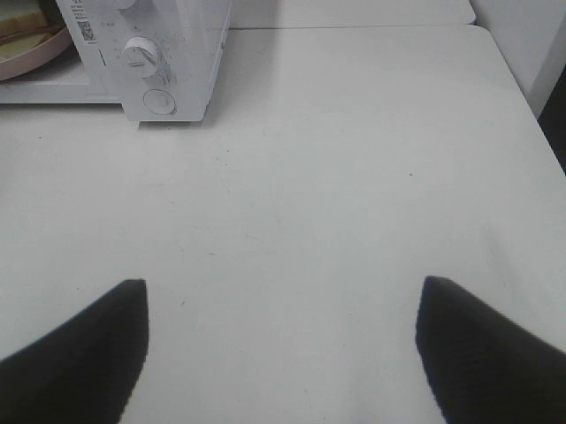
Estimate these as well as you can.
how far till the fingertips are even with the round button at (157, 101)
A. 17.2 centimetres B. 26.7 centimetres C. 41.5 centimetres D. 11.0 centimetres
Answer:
C
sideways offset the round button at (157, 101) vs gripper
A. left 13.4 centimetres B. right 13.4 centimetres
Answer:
A
